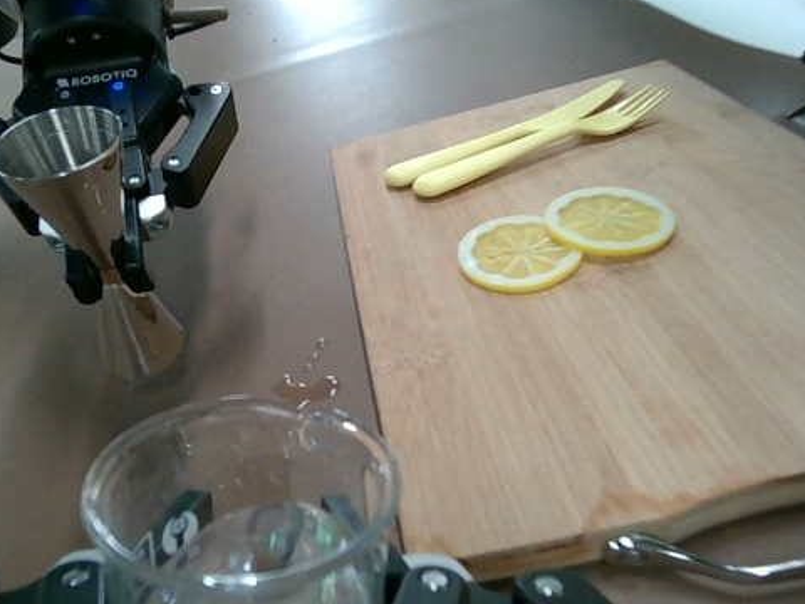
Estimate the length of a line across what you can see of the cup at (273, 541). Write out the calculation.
Real size ≈ 5.2 cm
Endpoints: (93, 541), (386, 541)
Size in the image = 386 - 93 = 293 px
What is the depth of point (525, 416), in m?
0.236
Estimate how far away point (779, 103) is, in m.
0.385
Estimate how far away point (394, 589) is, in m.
0.132
